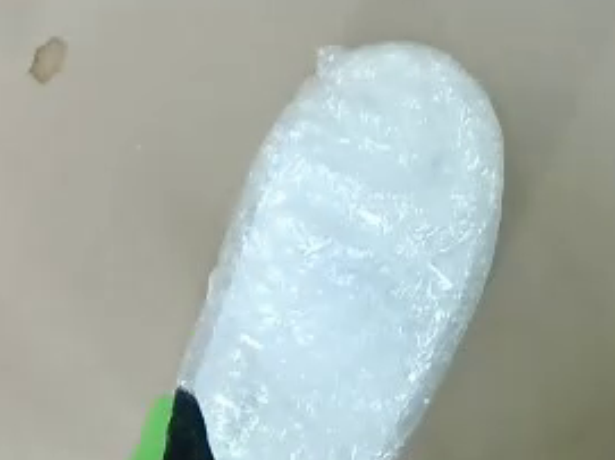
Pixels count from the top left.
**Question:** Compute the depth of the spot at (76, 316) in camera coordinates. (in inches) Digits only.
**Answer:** 11

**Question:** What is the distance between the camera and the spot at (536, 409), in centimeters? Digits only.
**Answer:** 26

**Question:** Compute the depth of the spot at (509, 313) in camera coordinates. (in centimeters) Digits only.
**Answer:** 25

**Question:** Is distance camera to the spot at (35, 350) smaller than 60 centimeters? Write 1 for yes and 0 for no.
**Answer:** 1

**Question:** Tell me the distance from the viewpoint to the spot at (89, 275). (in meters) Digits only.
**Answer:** 0.27

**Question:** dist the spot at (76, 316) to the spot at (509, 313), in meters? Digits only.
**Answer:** 0.15

